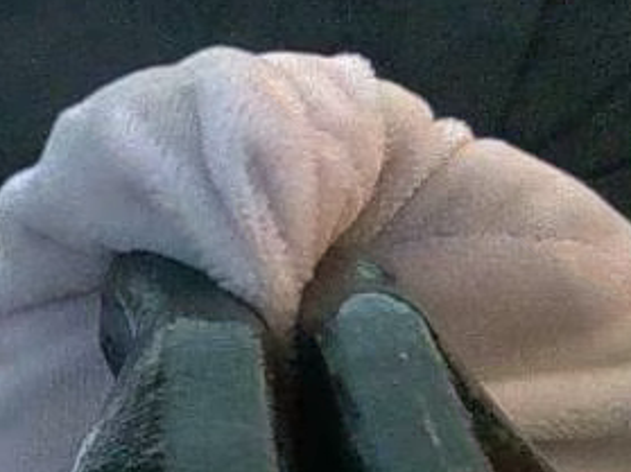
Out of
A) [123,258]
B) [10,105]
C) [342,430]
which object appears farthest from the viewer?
[10,105]

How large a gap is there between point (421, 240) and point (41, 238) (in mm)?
45

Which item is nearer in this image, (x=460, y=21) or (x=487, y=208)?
(x=487, y=208)

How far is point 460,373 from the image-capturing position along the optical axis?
7.2 centimetres

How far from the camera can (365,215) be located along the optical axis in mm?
107

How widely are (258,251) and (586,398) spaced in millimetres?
48

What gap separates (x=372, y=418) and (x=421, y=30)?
2.051ft

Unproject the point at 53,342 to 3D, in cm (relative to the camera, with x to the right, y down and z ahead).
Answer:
(-3.2, 1.3, 10.9)

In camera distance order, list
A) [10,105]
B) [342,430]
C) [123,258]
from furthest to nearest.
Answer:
1. [10,105]
2. [123,258]
3. [342,430]

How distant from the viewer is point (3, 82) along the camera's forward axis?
25.45 inches

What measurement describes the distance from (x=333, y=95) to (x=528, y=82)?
606 millimetres

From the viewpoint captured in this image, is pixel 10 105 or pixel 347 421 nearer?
pixel 347 421

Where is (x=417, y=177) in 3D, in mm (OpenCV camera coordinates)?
(12, -7, 112)

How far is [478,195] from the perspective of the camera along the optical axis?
0.12 m

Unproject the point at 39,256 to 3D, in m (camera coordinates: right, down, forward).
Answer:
(-0.033, 0.002, 0.106)

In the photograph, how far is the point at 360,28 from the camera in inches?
26.07

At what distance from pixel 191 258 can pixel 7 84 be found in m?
0.61

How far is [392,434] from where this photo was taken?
64mm

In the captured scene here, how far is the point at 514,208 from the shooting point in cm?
11.6

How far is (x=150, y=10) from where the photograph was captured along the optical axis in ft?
2.14

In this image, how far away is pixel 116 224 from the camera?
3.75 inches

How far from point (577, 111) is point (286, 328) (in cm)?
64.3

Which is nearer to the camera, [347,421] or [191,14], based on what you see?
[347,421]
